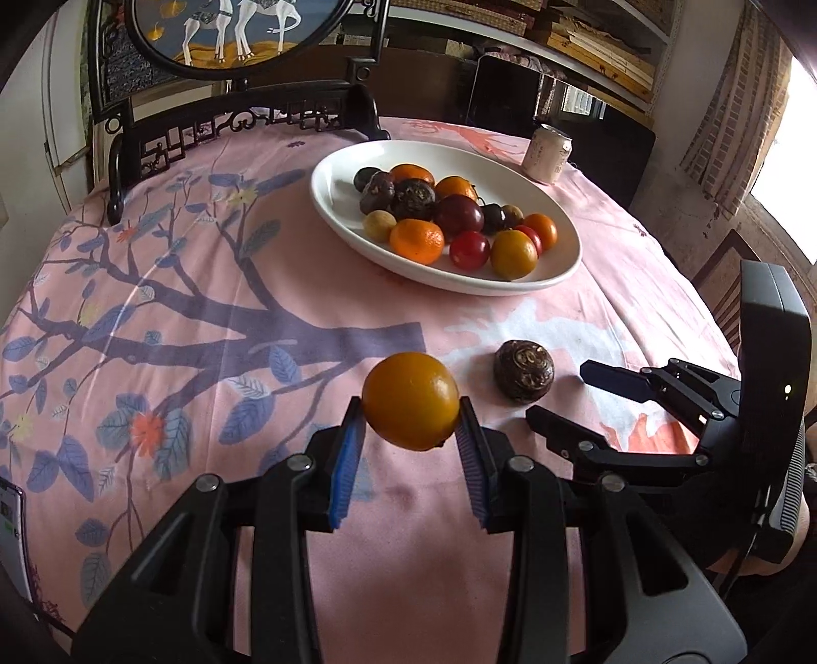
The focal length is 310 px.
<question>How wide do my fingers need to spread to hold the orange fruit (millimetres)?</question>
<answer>Around 36 mm across.</answer>
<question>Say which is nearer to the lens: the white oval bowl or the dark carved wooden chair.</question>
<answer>the white oval bowl</answer>
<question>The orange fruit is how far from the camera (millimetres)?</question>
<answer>103 mm.</answer>
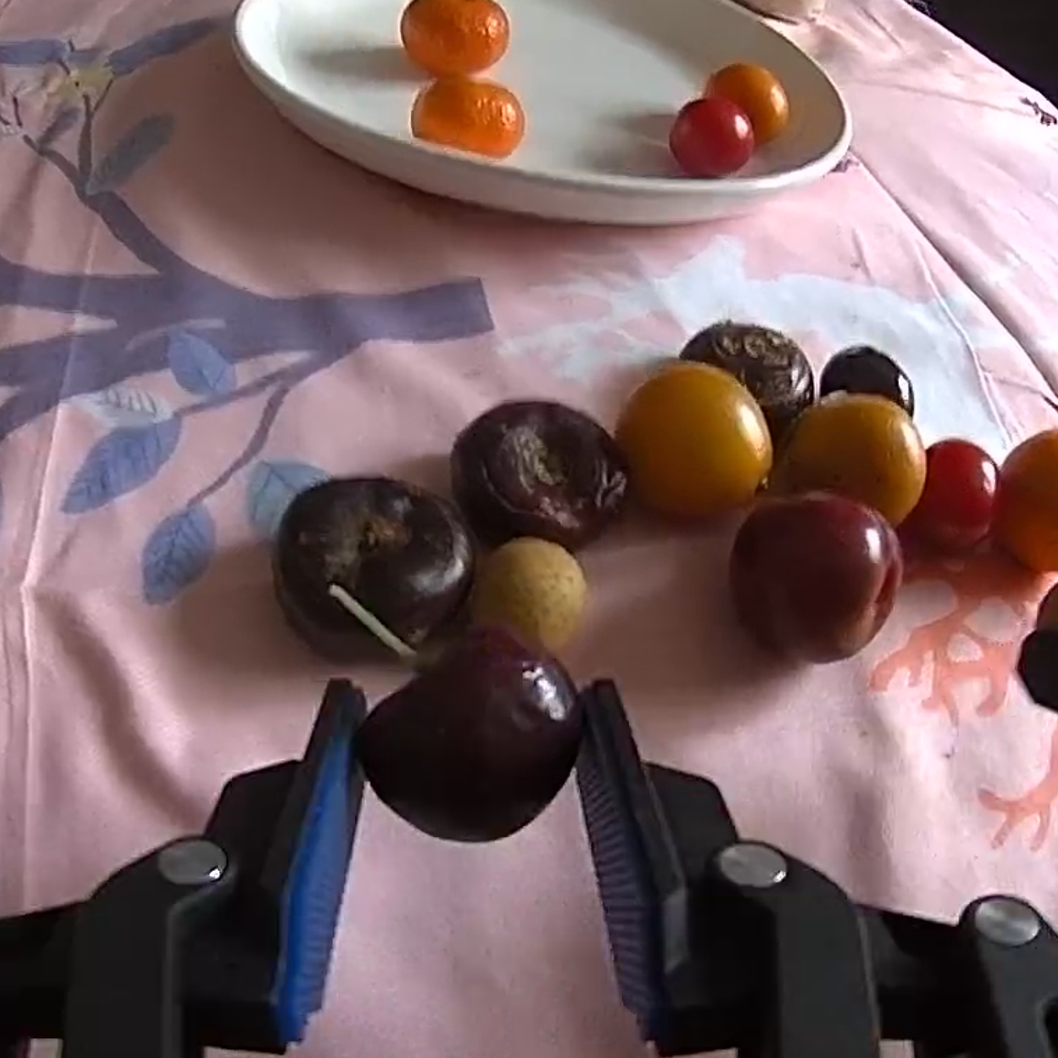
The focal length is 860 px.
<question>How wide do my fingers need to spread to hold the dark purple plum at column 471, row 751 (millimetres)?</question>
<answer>Around 31 mm across.</answer>
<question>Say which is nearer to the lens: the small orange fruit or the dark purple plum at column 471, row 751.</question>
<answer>the dark purple plum</answer>
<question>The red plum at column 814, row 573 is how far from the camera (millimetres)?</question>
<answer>166 mm.</answer>
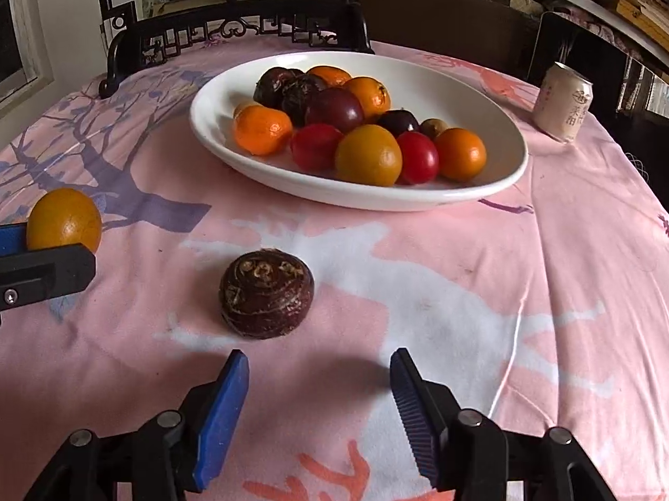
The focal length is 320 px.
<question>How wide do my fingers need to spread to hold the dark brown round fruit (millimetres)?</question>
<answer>Around 39 mm across.</answer>
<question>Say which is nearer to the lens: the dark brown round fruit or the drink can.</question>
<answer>the dark brown round fruit</answer>
